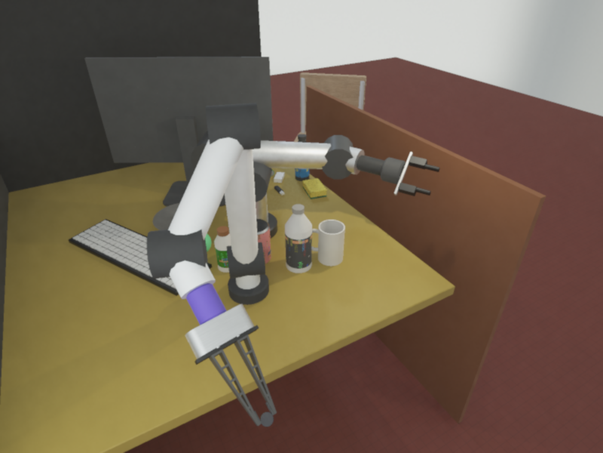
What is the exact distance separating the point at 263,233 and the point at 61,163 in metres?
0.923

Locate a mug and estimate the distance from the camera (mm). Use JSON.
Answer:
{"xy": [330, 242], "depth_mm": 1074}

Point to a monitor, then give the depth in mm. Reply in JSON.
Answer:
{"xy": [173, 105], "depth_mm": 1267}

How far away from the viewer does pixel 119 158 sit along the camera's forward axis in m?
1.367

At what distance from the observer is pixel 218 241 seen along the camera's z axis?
3.450 feet

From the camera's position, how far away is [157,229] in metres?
1.232

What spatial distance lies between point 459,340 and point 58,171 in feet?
5.115

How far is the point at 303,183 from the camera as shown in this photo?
1.462m

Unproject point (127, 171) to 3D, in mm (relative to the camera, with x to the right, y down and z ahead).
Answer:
(-673, -211, 1594)

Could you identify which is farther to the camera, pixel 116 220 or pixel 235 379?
pixel 116 220

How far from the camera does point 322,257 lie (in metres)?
1.112

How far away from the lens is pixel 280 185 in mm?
1497

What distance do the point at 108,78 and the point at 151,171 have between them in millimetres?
435

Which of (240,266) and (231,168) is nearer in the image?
(231,168)

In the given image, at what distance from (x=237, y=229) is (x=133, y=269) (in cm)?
40.3

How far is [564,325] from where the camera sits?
199.1 cm

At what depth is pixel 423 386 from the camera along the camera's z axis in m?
1.718

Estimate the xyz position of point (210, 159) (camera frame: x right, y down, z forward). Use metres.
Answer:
(-0.145, -0.107, 0.661)

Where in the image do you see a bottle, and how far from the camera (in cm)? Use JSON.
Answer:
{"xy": [298, 241], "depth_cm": 103.5}

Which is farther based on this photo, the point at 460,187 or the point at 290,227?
the point at 460,187

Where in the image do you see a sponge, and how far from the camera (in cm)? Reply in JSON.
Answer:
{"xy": [314, 189], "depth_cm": 141.5}
